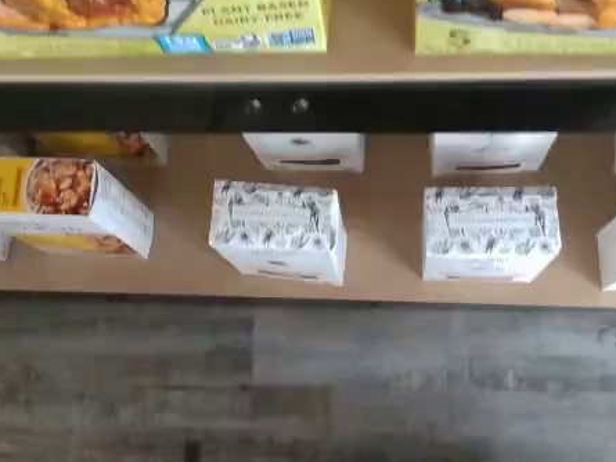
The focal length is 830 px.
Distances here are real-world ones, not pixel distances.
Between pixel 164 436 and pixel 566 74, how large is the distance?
2.688ft

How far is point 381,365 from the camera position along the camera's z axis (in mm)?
1013

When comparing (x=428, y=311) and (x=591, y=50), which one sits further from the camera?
(x=428, y=311)

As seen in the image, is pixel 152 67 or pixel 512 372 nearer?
pixel 152 67

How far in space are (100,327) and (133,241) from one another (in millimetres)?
177

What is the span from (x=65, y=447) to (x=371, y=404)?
0.387m

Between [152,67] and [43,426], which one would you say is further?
[43,426]

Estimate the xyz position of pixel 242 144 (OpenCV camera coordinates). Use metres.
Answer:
(-0.080, -0.106, 1.026)

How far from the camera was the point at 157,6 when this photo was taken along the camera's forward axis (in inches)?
11.80

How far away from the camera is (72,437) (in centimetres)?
104.0

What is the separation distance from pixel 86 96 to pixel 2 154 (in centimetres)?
65.5

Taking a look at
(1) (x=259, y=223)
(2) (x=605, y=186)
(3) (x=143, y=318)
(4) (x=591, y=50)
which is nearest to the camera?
(4) (x=591, y=50)

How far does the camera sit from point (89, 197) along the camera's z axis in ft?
2.660

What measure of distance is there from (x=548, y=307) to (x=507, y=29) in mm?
755

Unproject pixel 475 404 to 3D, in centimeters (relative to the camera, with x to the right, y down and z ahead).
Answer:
(19.9, 20.6, 99.0)

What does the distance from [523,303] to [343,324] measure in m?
0.219

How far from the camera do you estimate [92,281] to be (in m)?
1.010

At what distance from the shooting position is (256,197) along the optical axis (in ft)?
2.667

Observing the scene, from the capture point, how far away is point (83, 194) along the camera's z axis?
0.812 metres

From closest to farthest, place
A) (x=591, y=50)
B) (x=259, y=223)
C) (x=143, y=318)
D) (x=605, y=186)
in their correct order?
1. (x=591, y=50)
2. (x=259, y=223)
3. (x=605, y=186)
4. (x=143, y=318)

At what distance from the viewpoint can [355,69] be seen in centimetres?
33.2

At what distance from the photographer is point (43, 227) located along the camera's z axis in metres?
0.868

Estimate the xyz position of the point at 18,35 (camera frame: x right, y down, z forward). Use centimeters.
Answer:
(-11.1, -7.5, 32.3)
